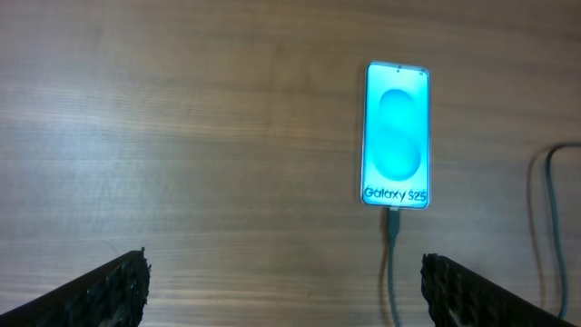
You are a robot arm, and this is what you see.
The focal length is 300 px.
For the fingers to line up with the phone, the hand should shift 10.8 cm to the right.
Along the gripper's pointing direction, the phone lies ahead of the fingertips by 21.8 cm.
